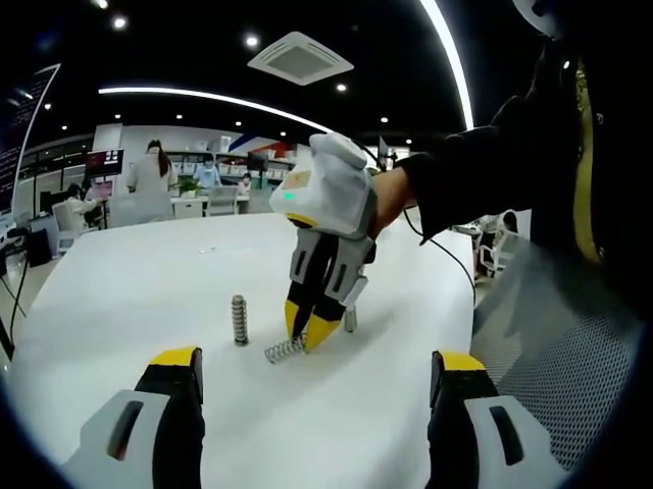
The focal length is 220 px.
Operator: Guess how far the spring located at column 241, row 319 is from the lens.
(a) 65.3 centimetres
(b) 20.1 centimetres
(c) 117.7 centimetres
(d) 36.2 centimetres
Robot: (b)
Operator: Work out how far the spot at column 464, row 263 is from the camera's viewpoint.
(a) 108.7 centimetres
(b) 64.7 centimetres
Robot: (b)
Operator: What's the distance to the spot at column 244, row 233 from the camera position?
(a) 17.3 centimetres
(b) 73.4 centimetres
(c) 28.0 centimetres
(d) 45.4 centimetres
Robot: (b)
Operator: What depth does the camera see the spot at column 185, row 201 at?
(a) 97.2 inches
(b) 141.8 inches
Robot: (a)
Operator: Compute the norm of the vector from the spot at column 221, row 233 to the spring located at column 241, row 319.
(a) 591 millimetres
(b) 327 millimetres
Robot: (a)
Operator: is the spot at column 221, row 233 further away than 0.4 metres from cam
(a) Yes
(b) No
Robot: (a)
